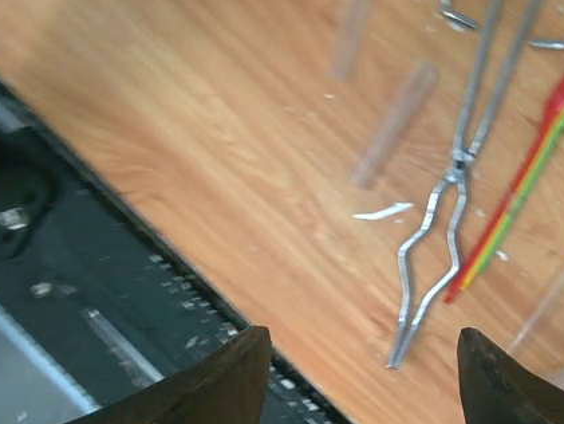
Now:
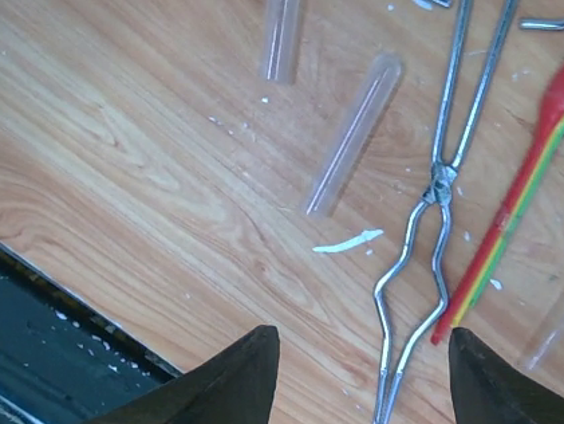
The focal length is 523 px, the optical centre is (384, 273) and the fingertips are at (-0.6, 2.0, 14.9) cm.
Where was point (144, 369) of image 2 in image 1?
[210, 308]
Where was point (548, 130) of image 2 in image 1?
[549, 126]
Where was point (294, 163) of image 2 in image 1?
[346, 145]
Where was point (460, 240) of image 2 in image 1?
[473, 216]
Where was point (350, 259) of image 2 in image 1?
[382, 226]
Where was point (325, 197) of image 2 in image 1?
[368, 173]
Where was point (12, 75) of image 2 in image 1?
[153, 73]
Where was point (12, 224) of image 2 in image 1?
[133, 183]
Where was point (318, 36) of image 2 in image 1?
[374, 50]
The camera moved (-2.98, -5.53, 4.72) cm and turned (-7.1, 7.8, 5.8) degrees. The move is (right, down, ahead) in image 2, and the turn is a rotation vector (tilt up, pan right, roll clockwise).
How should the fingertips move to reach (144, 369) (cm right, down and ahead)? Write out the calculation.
In image 1: (210, 308)
Lens distortion: small
Corrected for the turn = (210, 308) rotated by (7.1, -7.8, -5.8) degrees = (129, 265)
Shift in y = 265 - 369 = -104 px
Pixels from centre = 265 - 273 = -8 px
Depth = (focal length * move down - pixels from centre * move ahead) / shift = (523 * (-5.53) - (-8) * 4.72) / (-104) = (-2892.19 - (-37.76)) / (-104) = -2854.43 / (-104) = 27.4 cm
Right of the camera = (x - centre x) * depth / focal length = (144 - 384) * 27.4 / 523 = -12.6 cm
Down from the camera = (y - centre y) * depth / focal length = (369 - 273) * 27.4 / 523 = 5.0 cm
From the fingertips = (right, down, depth) - fingertips = (-12.6, 5.0, 27.4) - (-0.6, 2.0, 14.9) = (-12.0, 3.0, 12.5) cm
Between the fingers? no
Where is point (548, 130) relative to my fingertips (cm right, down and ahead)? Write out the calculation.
In image 1: (549, 126)
Lens distortion: small
Corrected for the turn = (549, 126) rotated by (7.1, -7.8, -5.8) degrees = (460, 46)
Shift in x = 460 - 548 = -88 px
Pixels from centre = 460 - 384 = 76 px
Depth = (focal length * move right - pixels from centre * move ahead) / shift = (523 * (-2.98) - 76 * 4.72) / (-88) = (-1558.54 - 358.72) / (-88) = -1917.26 / (-88) = 21.8 cm
Right of the camera = (x - centre x) * depth / focal length = (548 - 384) * 21.8 / 523 = 6.8 cm
Down from the camera = (y - centre y) * depth / focal length = (130 - 273) * 21.8 / 523 = -6.0 cm
From the fingertips = (right, down, depth) - fingertips = (6.8, -6.0, 21.8) - (-0.6, 2.0, 14.9) = (7.4, -8.0, 6.9) cm
Between the fingers? no
